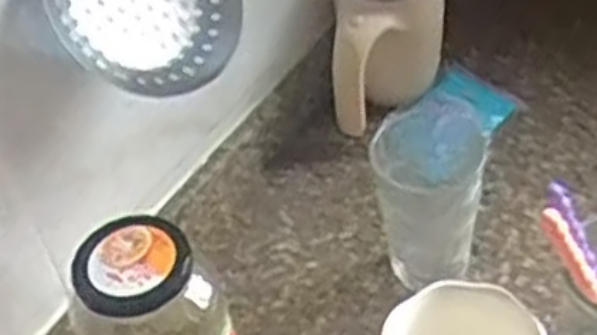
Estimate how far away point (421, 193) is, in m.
0.710
